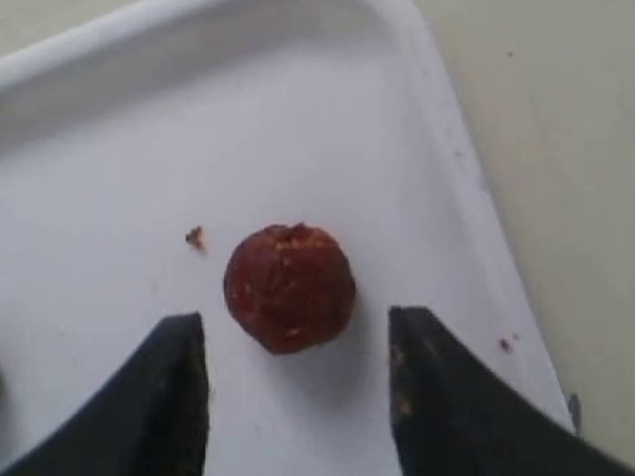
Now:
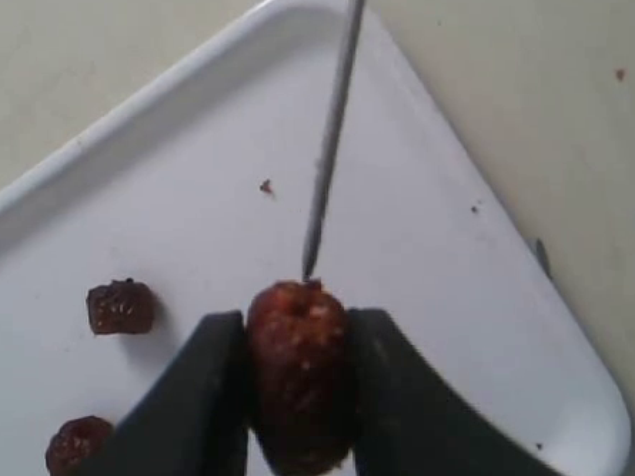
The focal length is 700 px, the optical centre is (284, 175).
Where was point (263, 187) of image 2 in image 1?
[190, 237]
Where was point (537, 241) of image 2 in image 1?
[572, 397]
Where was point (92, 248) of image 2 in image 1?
out of view
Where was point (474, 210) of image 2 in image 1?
[504, 344]
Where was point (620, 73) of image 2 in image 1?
out of view
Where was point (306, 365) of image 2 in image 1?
moved
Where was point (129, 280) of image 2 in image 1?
out of view
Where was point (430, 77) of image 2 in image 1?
[479, 132]
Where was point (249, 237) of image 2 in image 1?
[155, 306]
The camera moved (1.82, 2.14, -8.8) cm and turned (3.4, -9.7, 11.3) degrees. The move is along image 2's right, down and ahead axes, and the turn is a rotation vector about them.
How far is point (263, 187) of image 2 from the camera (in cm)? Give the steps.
Match in image 1: (190, 237)
Lens distortion: small
With the camera's turn undone = (190, 237) rotated by (-3.4, 9.7, -11.3) degrees = (326, 284)
Disparity in y = 284 - 187 = 97 px
Pixels from centre = 284 - 175 = 109 px
Depth = (focal length * move down - pixels from centre * move ahead) / disparity = (700 * 2.14 - 109 * (-8.8)) / 97 = (1498 - (-959.2)) / 97 = 2457.2 / 97 = 25.3 cm
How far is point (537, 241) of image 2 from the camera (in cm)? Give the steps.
Match in image 1: (572, 397)
Lens distortion: small
With the camera's turn undone = (572, 397) rotated by (-3.4, 9.7, -11.3) degrees = (778, 387)
Disparity in x = 778 - 537 = 241 px
Pixels from centre = 778 - 284 = 494 px
Depth = (focal length * move right - pixels from centre * move ahead) / disparity = (700 * 1.82 - 494 * (-8.8)) / 241 = (1274 - (-4347.2)) / 241 = 5621.2 / 241 = 23.3 cm
